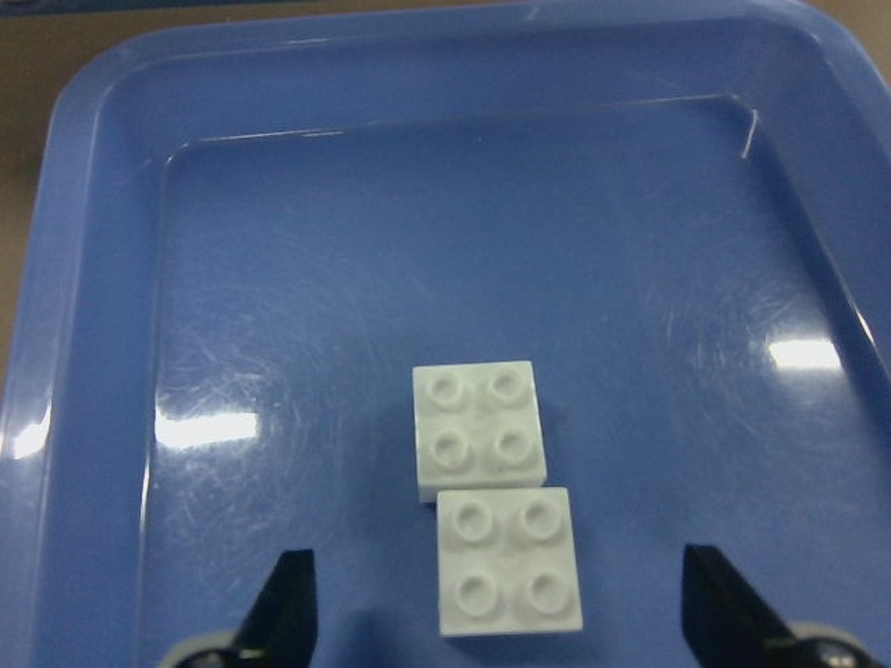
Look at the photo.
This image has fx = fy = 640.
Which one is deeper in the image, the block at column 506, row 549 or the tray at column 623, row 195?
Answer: The tray.
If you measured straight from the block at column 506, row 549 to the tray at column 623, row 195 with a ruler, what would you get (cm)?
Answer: 13.0 cm.
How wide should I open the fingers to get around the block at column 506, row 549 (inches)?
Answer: 1.2 in.
